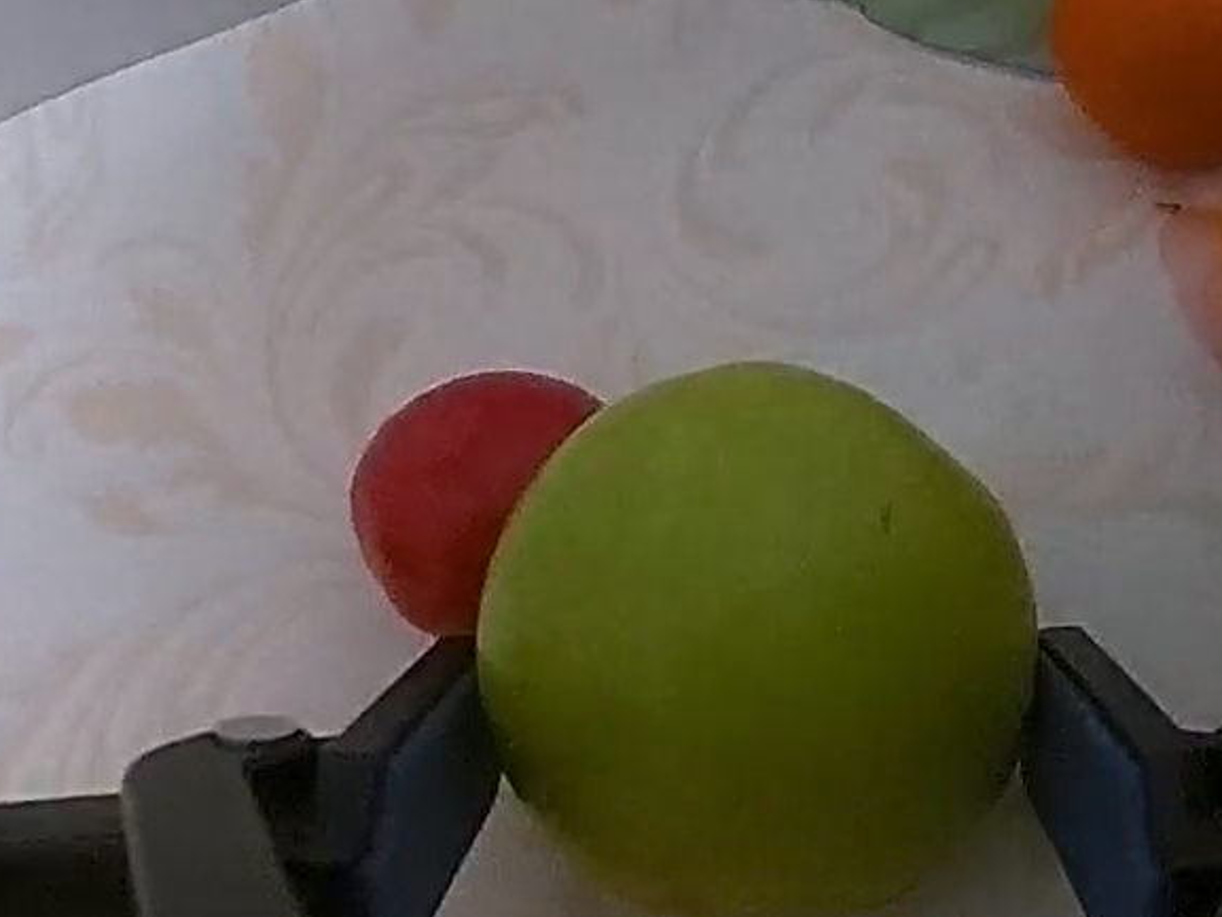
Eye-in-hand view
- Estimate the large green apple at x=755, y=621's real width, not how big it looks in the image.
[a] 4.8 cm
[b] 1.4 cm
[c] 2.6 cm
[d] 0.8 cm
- [a] 4.8 cm
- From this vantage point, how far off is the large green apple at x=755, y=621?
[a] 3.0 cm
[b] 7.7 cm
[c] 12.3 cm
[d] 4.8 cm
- [c] 12.3 cm
